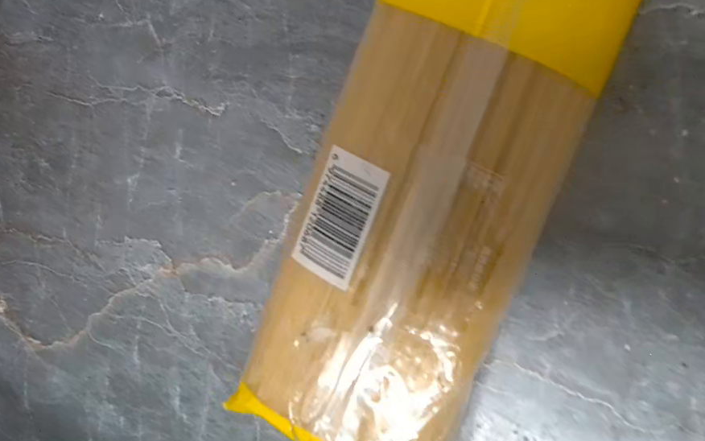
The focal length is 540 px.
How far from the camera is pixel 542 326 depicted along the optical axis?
0.179 meters

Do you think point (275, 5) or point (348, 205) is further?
point (275, 5)

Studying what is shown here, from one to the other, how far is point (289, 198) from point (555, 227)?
10.5 centimetres

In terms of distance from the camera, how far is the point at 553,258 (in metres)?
0.176

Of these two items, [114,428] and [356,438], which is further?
[114,428]

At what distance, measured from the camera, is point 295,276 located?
18.9 centimetres

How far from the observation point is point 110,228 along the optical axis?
0.264 metres

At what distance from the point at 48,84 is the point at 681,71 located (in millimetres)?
269

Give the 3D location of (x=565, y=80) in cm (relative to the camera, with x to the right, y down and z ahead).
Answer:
(6.3, -3.9, 14.9)

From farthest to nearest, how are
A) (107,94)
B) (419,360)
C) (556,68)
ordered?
(107,94) → (419,360) → (556,68)

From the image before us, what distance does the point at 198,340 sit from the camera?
0.245 metres

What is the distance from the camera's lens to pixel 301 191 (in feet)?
0.725

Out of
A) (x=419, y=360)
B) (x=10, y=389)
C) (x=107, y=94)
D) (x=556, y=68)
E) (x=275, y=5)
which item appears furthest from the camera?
(x=10, y=389)

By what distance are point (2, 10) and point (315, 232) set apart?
206mm

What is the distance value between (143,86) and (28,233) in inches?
3.47

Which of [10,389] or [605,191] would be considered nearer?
[605,191]

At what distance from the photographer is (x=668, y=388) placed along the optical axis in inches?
6.33

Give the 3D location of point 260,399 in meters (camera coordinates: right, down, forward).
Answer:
(-0.028, 0.056, 0.194)

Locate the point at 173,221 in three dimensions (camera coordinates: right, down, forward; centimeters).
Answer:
(-7.1, 0.0, 24.9)

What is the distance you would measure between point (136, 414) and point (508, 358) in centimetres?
16.5

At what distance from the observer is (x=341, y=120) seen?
0.607 ft

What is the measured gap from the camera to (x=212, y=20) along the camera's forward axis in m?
0.238

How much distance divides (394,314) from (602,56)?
97 mm
